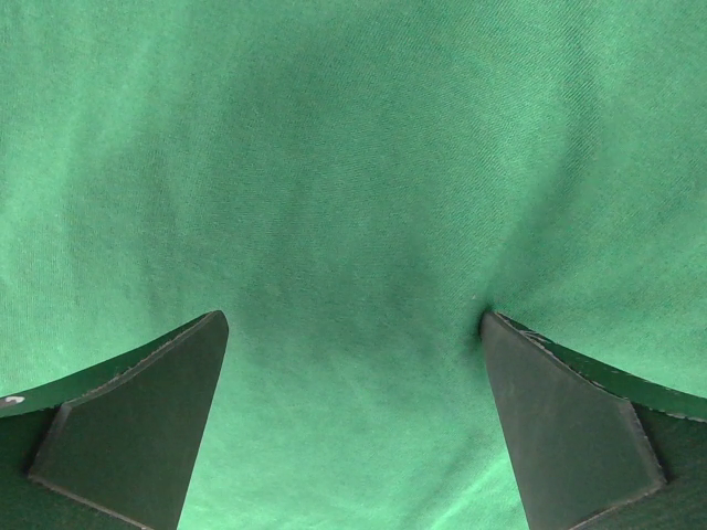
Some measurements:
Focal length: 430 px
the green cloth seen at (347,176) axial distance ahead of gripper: 1.9 cm.
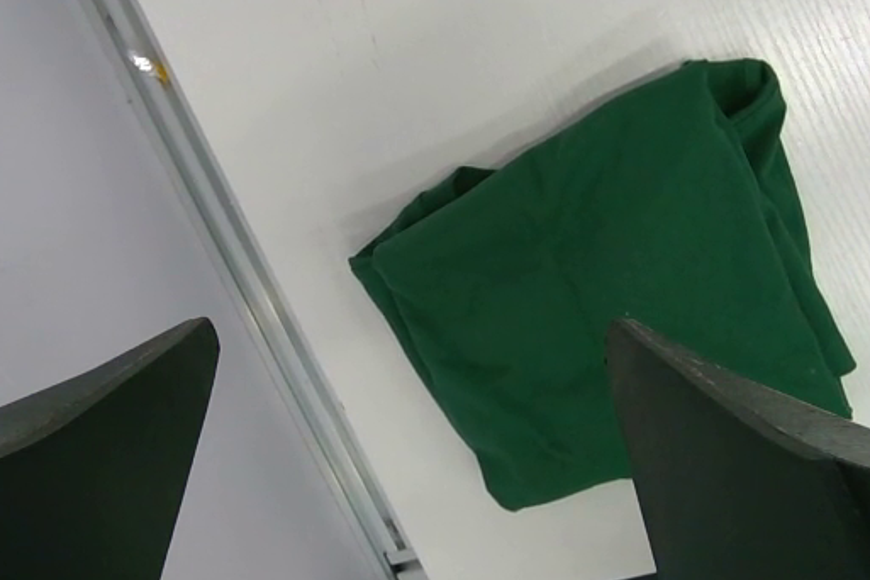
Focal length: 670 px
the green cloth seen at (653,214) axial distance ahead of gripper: 15.8 cm.
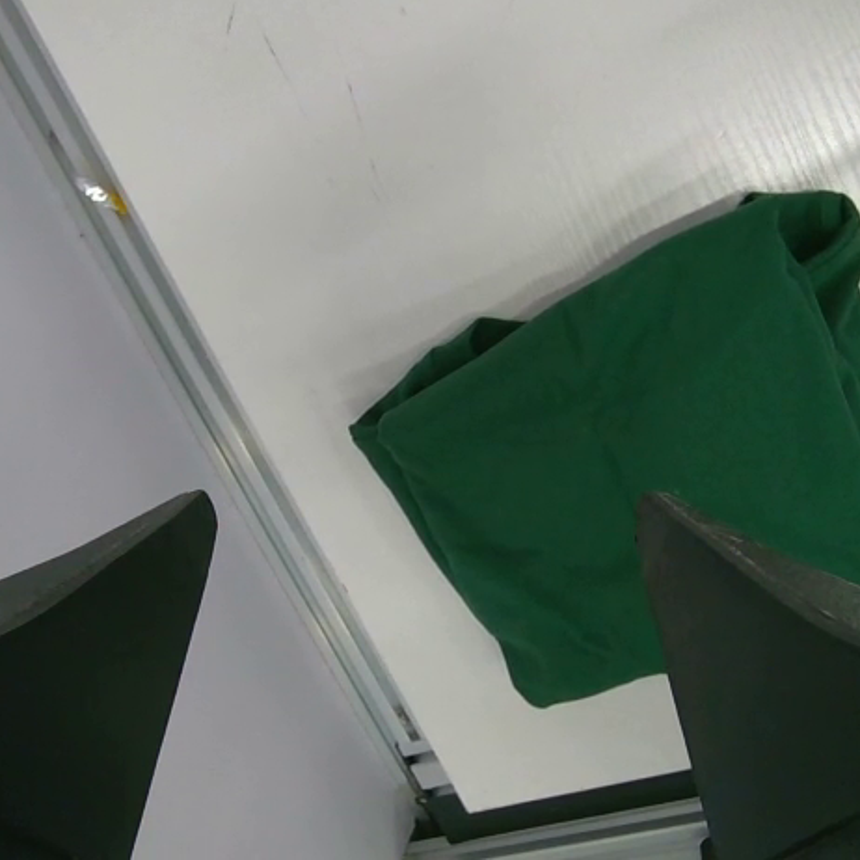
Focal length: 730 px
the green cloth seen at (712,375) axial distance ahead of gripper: 14.2 cm.
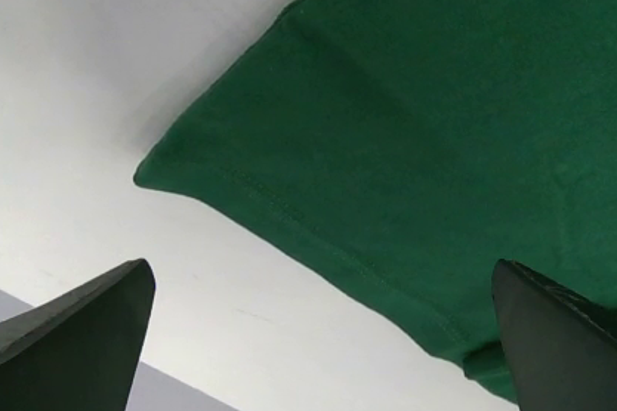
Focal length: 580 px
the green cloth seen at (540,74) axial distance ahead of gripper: 3.6 cm.
